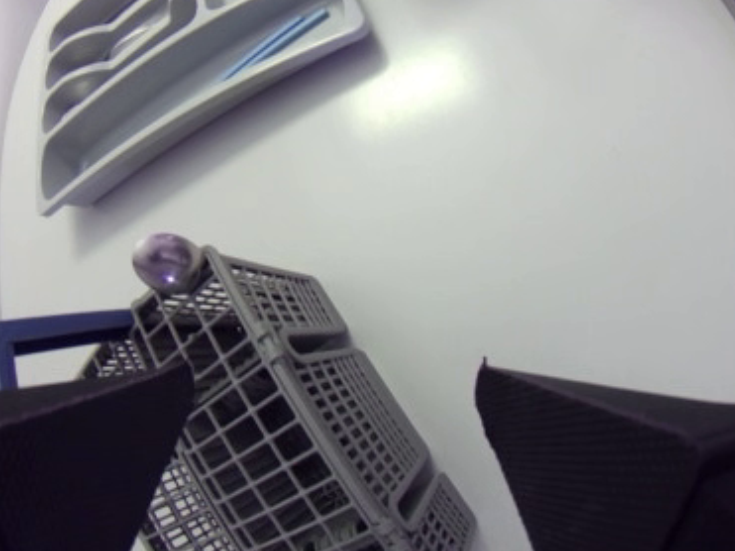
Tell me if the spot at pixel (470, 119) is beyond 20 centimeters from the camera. yes
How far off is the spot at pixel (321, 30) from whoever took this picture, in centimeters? 33.2 centimeters
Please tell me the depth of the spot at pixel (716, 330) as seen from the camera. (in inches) 8.9 inches
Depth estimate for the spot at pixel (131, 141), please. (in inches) 12.7 inches
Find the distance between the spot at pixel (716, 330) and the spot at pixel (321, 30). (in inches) 14.6 inches
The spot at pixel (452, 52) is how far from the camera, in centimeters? 29.7 centimeters
